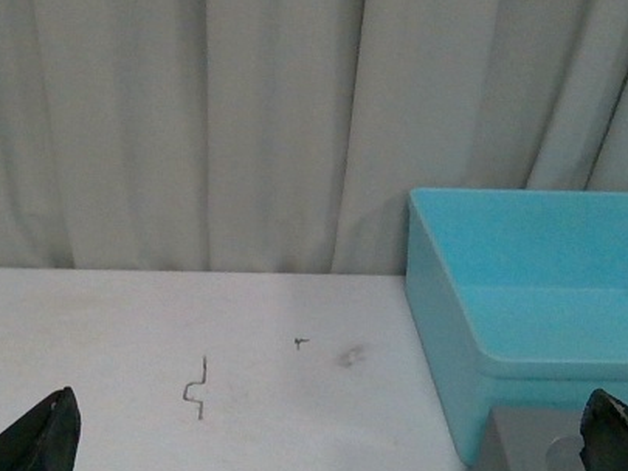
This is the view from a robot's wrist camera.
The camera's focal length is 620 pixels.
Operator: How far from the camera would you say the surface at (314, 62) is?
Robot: 49.6 centimeters
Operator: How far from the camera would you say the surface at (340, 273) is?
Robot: 61.6 centimeters
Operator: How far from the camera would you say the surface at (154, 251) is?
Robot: 59.2 centimeters
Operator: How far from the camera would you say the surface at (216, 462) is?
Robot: 40.2 centimeters
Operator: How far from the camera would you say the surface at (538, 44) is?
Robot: 51.3 centimeters
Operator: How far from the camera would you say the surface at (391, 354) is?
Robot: 51.3 centimeters
